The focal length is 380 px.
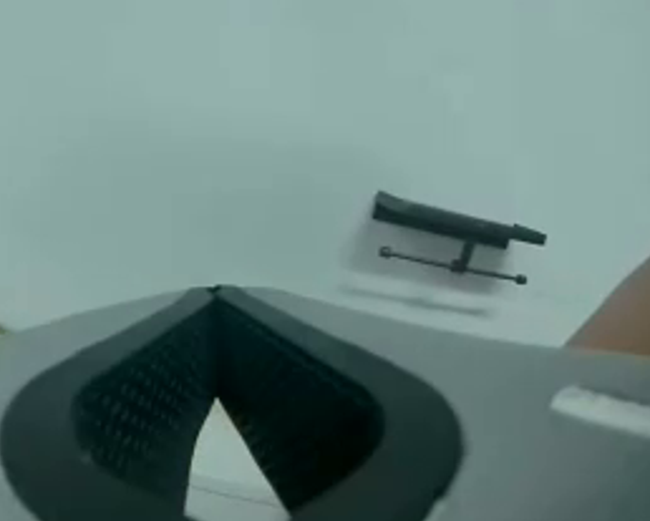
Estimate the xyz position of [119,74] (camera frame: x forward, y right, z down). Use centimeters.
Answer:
(52.4, -34.3, -30.1)

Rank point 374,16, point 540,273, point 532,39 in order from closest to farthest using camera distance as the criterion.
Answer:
point 374,16
point 532,39
point 540,273

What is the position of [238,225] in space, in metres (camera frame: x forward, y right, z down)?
(0.641, -0.143, -0.055)

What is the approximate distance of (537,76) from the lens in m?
0.70

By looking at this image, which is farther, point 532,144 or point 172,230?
point 532,144

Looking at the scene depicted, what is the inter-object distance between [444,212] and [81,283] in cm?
61.7

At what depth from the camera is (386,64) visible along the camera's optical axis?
622mm

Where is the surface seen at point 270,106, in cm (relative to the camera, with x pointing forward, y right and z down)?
(59.8, -8.3, -25.1)

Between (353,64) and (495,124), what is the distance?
29.7 centimetres

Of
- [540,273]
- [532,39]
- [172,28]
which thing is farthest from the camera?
[540,273]

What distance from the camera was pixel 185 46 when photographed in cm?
53.7

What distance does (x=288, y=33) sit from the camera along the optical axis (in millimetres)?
570

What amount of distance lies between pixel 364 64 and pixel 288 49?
0.448 ft

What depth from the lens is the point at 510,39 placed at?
2.177ft

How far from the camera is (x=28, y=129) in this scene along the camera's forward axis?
51.3 cm

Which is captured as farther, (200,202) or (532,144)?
(532,144)

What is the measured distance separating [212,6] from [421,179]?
1.589 feet

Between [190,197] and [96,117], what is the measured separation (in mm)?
220

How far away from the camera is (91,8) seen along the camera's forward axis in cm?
47.7

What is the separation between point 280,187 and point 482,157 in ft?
1.25

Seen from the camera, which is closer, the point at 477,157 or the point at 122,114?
the point at 122,114

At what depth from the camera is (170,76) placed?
546 mm

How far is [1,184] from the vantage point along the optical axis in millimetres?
529
